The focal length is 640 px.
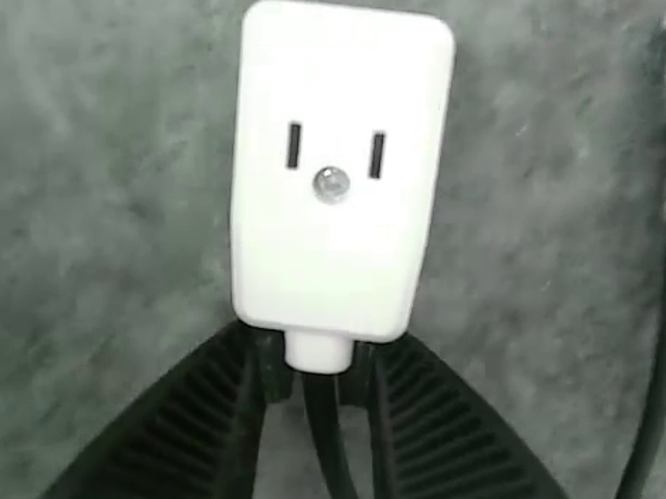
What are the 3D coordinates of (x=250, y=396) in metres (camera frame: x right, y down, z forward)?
(-0.013, 0.024, 0.107)

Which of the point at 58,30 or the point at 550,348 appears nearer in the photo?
the point at 58,30

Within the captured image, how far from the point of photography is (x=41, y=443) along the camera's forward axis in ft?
0.400

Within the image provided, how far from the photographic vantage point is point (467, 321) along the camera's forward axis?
0.404ft

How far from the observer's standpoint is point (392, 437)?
9.7cm

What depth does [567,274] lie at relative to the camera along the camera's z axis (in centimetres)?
12.2

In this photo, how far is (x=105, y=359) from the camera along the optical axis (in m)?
0.118

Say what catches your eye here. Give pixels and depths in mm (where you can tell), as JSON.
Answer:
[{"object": "black cord", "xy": [665, 351]}, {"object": "white outlet socket", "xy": [337, 175], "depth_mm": 96}]

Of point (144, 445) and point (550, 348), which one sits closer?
point (144, 445)

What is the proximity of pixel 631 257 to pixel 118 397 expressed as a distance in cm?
10.1

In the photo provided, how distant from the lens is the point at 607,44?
0.357ft

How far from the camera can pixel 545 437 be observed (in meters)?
0.134

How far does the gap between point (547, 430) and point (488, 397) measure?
1.6 cm

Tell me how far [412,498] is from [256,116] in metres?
0.058

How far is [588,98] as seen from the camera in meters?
0.112

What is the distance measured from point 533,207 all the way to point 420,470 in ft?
0.174

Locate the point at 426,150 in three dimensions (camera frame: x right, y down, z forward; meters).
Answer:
(0.014, -0.015, 0.095)
